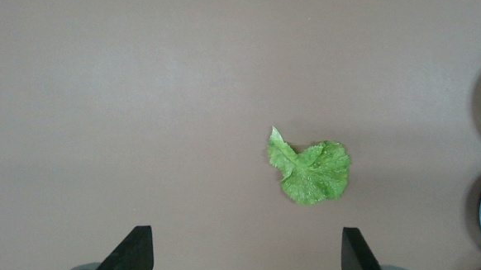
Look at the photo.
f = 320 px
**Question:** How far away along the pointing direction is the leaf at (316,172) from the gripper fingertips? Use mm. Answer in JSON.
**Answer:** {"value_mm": 411}

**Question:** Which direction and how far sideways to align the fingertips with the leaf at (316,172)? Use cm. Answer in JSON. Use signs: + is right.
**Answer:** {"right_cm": 10.0}

